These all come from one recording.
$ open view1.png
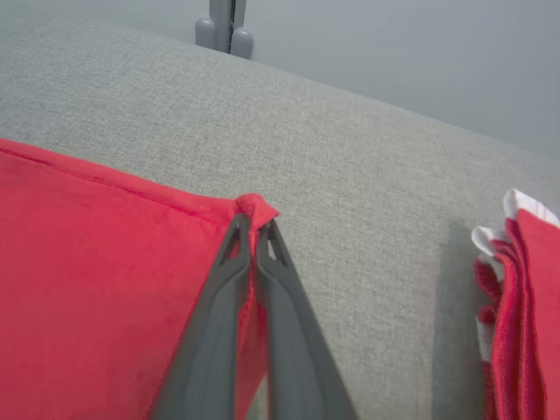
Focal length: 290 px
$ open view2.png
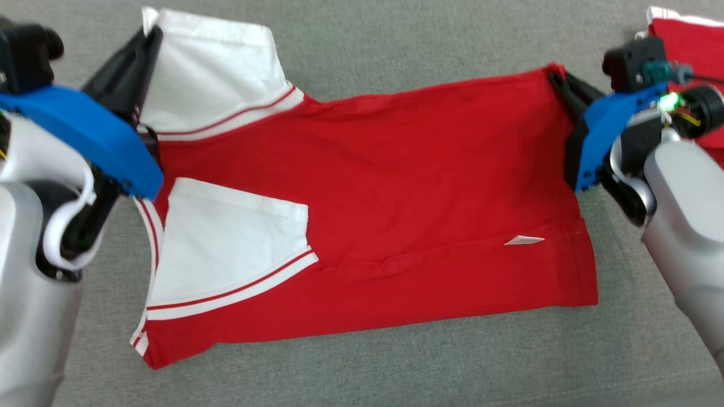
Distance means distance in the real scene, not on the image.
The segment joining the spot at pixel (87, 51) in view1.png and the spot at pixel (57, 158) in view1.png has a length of 13 centimeters.
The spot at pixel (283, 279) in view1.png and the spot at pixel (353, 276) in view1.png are 10 centimeters apart.
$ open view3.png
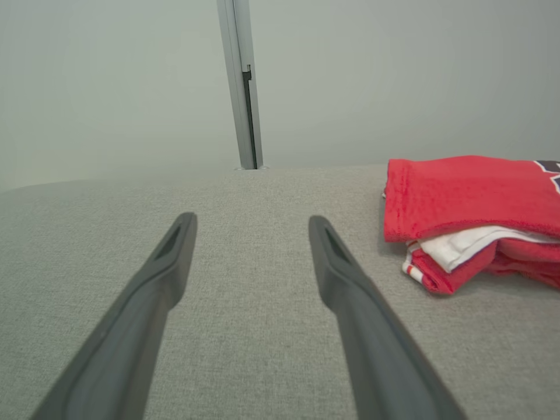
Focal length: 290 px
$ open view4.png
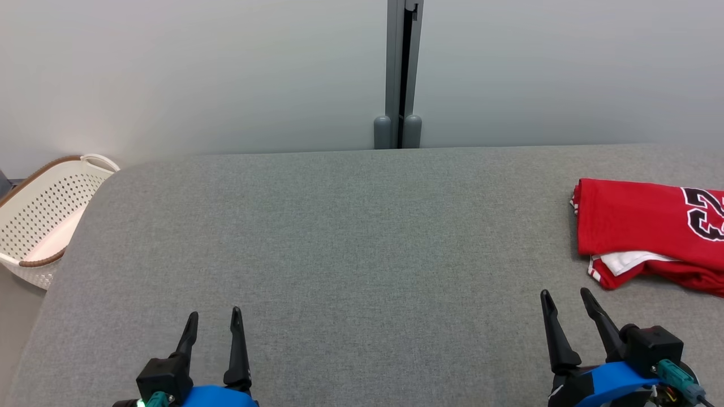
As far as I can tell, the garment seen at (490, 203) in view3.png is 25 centimeters from the camera.
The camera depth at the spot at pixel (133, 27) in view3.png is 63 centimeters.
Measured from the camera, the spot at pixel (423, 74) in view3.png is 65 centimeters away.
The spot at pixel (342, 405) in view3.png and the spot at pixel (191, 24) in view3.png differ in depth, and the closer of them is the spot at pixel (342, 405) in view3.png.
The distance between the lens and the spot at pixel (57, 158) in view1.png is 15 centimeters.
